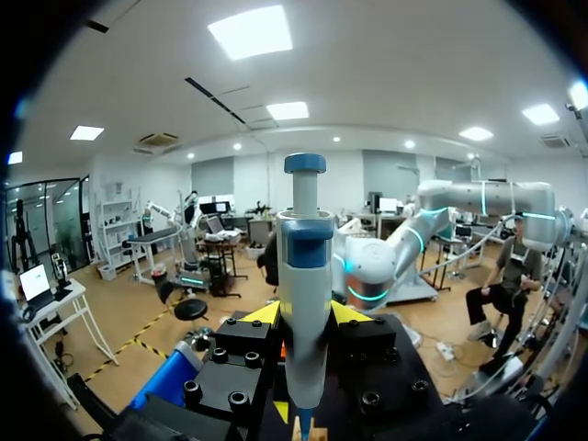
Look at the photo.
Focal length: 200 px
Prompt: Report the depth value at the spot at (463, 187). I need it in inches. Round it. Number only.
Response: 17

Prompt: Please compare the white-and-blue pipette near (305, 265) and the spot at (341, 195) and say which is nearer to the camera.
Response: white-and-blue pipette near (305, 265)

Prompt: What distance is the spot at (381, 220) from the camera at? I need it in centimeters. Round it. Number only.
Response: 511

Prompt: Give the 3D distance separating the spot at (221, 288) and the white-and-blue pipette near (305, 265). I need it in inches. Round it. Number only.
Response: 105

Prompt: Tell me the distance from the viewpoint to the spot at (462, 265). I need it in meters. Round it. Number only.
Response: 2.69

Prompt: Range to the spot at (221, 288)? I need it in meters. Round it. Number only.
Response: 2.39

